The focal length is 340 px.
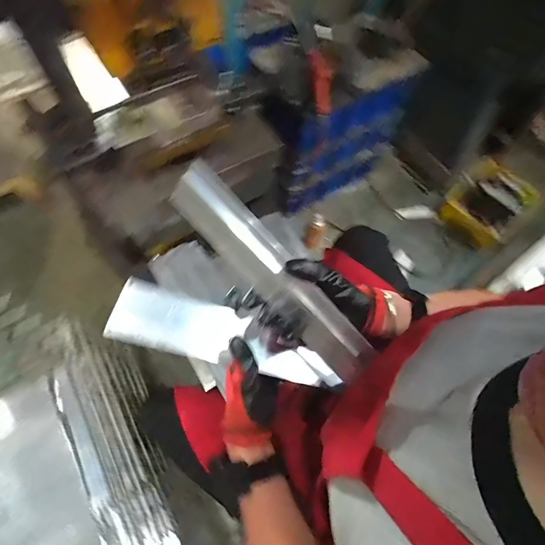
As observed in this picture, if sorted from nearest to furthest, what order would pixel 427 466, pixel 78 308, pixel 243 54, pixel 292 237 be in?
pixel 427 466 → pixel 292 237 → pixel 243 54 → pixel 78 308

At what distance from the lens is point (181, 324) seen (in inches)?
15.92

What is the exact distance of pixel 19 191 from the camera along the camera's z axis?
3.634ft

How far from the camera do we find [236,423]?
1.272 ft

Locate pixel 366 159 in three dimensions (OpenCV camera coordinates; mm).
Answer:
(387, -467, 1401)

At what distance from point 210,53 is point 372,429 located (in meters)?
1.27

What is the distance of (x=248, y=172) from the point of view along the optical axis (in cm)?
72.3

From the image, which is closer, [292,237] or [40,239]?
[292,237]

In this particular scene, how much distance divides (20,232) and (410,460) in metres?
1.34

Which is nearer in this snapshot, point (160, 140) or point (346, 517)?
point (346, 517)

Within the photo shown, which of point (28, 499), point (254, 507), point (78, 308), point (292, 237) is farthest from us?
point (78, 308)

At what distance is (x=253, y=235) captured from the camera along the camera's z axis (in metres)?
0.40

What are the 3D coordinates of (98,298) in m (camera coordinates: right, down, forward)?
(-0.640, 0.095, 1.253)

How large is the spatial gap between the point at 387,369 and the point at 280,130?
1065 mm

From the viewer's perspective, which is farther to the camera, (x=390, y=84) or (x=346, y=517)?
(x=390, y=84)

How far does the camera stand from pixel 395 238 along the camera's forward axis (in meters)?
1.60

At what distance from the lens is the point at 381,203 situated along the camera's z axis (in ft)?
4.87

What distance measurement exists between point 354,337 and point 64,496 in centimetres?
107.4

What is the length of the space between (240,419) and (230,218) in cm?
23.2

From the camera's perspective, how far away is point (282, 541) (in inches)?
13.59

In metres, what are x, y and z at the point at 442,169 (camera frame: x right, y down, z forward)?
(0.806, -0.492, 1.618)

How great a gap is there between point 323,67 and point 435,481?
38.68 inches

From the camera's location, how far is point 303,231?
4.221 feet
